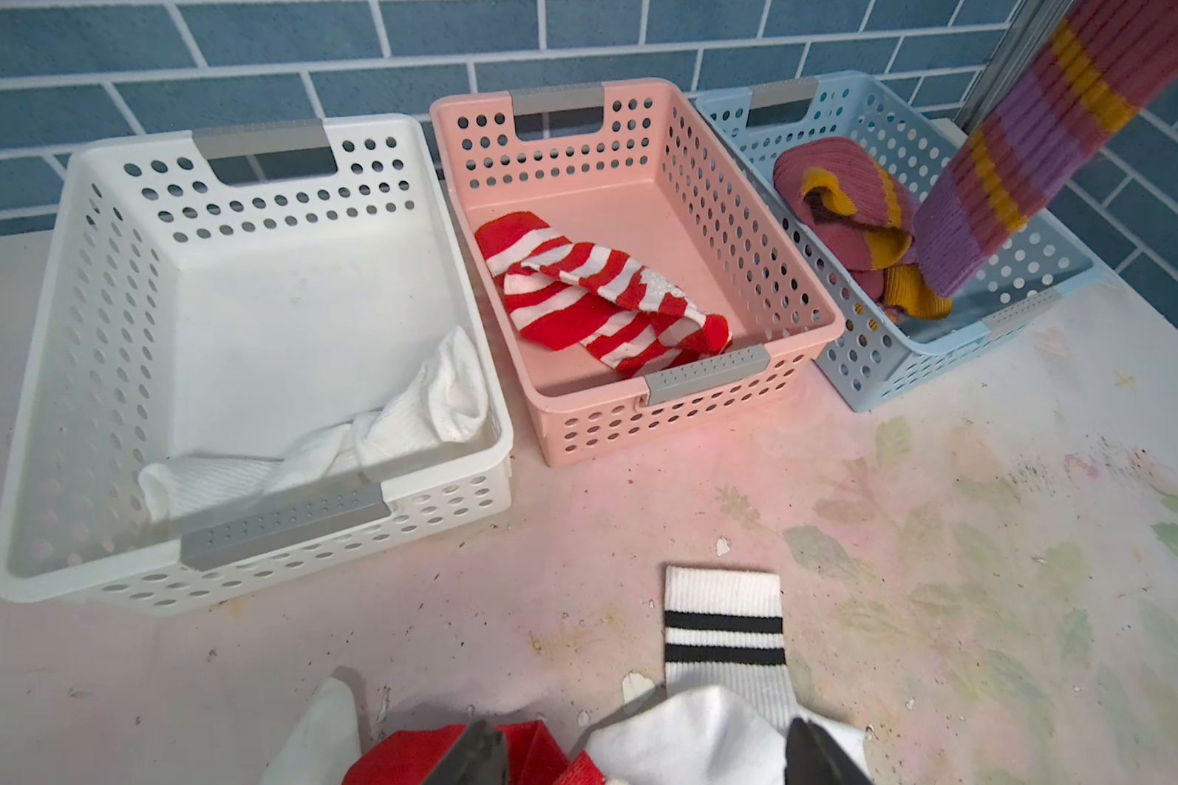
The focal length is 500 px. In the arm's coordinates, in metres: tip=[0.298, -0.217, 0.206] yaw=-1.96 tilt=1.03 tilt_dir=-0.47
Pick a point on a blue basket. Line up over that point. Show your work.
Blue basket: at (886, 357)
Where the gripper would land: (593, 756)
Error right in the image: about 0.185 m
Error up in the image: about 0.218 m
Image right, in the arm's axes = (cos(yaw), sin(yaw)) = (cos(-1.96), sin(-1.96)) = (-0.379, -0.925)
Image up, in the arm's axes = (-sin(yaw), cos(yaw)) = (0.925, -0.379)
Move = error right * image right + error up * image up = 0.185 * (-0.379, -0.925) + 0.218 * (0.925, -0.379) = (0.132, -0.254) m
Goal = tip + move = (0.298, -0.217) + (0.132, -0.254) = (0.430, -0.471) m
Length of the move = sqrt(0.132^2 + (-0.254)^2) = 0.286 m
Lined up before the move (within 0.02 m)? 0.286 >= 0.02, so no
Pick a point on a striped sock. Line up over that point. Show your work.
Striped sock: at (581, 295)
Where the gripper would land: (593, 756)
Error right in the image: about -0.026 m
Error up in the image: about 0.281 m
Image right, in the arm's axes = (cos(yaw), sin(yaw)) = (cos(-1.96), sin(-1.96)) = (-0.379, -0.925)
Image up, in the arm's axes = (-sin(yaw), cos(yaw)) = (0.925, -0.379)
Move = error right * image right + error up * image up = -0.026 * (-0.379, -0.925) + 0.281 * (0.925, -0.379) = (0.270, -0.082) m
Goal = tip + move = (0.298, -0.217) + (0.270, -0.082) = (0.568, -0.299) m
Length of the move = sqrt(0.270^2 + (-0.082)^2) = 0.282 m
Lined up before the move (within 0.02 m)? 0.282 >= 0.02, so no
